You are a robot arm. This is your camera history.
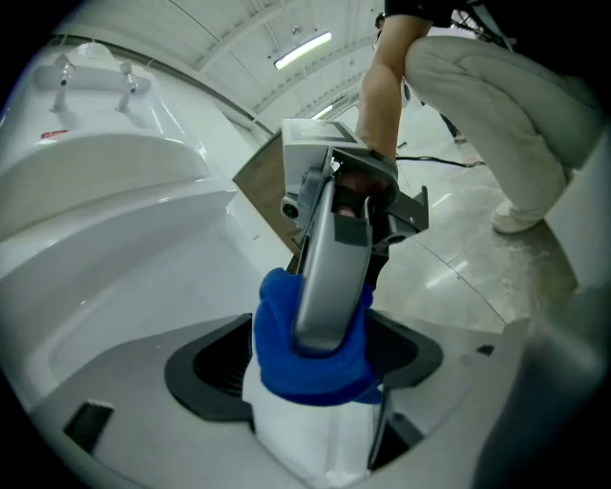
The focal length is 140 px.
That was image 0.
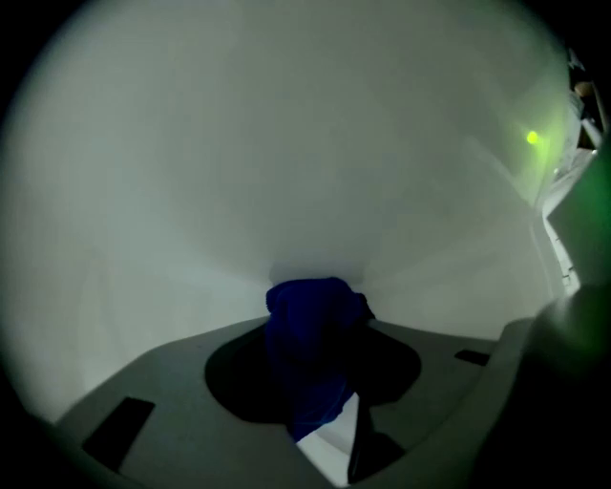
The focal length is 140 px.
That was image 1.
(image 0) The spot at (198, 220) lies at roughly 156 millimetres from the camera.
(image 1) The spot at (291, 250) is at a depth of 96 millimetres.
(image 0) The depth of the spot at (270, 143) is 696 millimetres.
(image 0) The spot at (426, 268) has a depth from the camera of 325 millimetres.
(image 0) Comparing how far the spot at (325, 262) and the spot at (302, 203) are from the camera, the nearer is the spot at (325, 262).
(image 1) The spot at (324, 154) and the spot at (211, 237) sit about 93 millimetres from each other.
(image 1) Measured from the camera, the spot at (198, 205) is 83 millimetres away.
